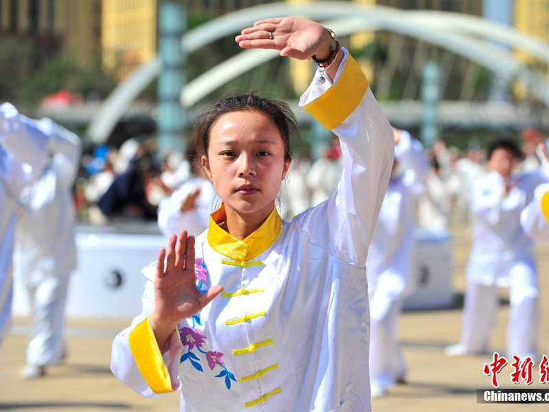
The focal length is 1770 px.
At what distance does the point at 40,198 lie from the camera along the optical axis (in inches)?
522

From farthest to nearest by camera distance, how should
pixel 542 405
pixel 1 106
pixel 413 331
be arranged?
pixel 413 331, pixel 542 405, pixel 1 106

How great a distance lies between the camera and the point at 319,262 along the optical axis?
477 centimetres

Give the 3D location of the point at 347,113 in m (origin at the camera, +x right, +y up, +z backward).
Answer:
(0.19, 0.24, -4.55)

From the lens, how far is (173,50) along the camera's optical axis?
29053 mm

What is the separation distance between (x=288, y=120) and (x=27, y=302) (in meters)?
12.6

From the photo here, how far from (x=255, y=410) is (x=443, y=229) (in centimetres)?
2408

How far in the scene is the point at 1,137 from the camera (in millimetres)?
9103

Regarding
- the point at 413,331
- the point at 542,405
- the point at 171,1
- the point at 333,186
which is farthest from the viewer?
the point at 333,186

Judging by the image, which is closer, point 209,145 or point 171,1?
point 209,145

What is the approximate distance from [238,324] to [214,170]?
421 millimetres

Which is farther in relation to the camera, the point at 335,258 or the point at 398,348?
the point at 398,348

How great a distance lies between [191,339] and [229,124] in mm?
585

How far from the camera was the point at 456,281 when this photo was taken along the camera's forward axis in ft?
71.7

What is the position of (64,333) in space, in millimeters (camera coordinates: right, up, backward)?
(-1751, -1059, -14745)

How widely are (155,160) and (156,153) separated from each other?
375 cm

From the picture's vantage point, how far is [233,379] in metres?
4.72

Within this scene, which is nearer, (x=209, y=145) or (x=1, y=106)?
(x=209, y=145)

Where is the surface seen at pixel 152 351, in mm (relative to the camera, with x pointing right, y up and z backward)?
(-306, -364, -4436)

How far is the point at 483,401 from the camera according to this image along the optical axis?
429 inches

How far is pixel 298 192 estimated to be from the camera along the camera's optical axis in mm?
35719

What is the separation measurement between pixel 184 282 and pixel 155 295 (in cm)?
8

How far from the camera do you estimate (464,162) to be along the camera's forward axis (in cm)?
3978
